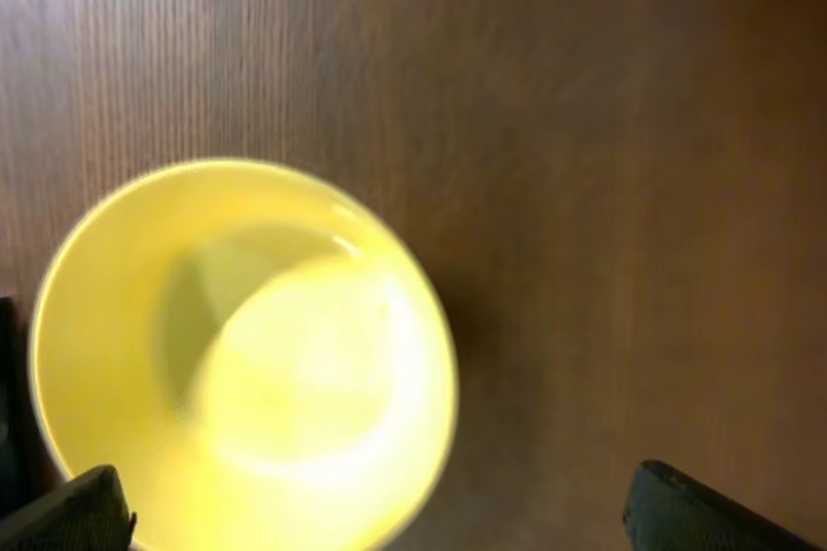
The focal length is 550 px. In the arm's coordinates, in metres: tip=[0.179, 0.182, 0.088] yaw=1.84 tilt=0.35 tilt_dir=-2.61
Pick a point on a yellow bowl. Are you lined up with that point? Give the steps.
Yellow bowl: pixel (241, 360)
Where the gripper would land: (408, 364)
Gap right in the picture ≈ -0.061 m
Gap up in the picture ≈ 0.000 m
Picture right, in the arm's axes = (cos(yaw), sin(yaw)) = (cos(1.84), sin(1.84)) = (-0.266, 0.964)
Picture up, in the arm's axes = (-sin(yaw), cos(yaw)) = (-0.964, -0.266)
Move = gap right · picture right + gap up · picture up = -0.061 · (-0.266, 0.964) + 0.000 · (-0.964, -0.266) = (0.016, -0.059) m
Goal = tip + move = (0.179, 0.182) + (0.016, -0.059) = (0.195, 0.123) m
Distance to move = √(0.016² + (-0.059)²) = 0.061 m
Lined up (within 0.02 m)? 0.061 ≥ 0.02, so no
